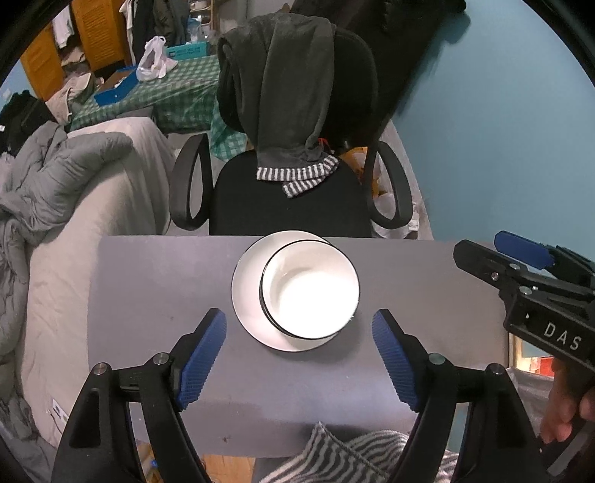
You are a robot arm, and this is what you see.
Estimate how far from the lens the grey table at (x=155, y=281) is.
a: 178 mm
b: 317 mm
b
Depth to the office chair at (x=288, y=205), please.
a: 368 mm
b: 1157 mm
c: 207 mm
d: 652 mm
d
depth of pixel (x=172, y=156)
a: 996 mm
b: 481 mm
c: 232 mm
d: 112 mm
a
